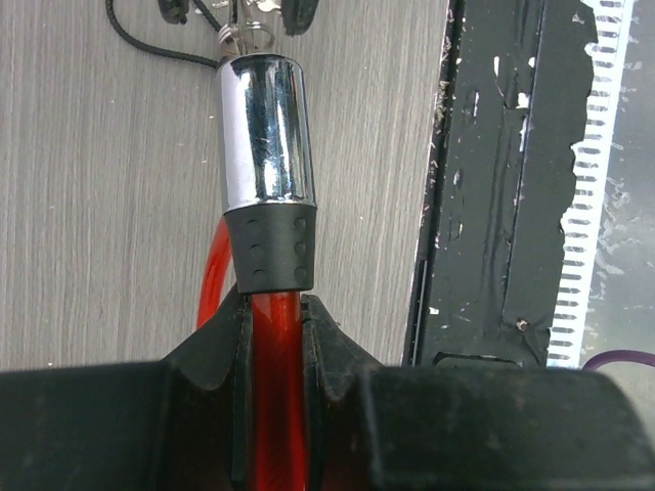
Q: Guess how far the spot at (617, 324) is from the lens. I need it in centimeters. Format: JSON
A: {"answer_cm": 37.1}
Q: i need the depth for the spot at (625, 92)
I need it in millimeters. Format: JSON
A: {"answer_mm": 357}
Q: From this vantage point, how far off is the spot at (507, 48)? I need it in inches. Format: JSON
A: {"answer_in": 13.8}
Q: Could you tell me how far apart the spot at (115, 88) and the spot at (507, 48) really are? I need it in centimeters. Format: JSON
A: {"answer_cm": 30.5}
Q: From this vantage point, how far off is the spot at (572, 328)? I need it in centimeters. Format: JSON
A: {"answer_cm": 36.9}
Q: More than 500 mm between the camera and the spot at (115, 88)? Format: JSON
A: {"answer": false}
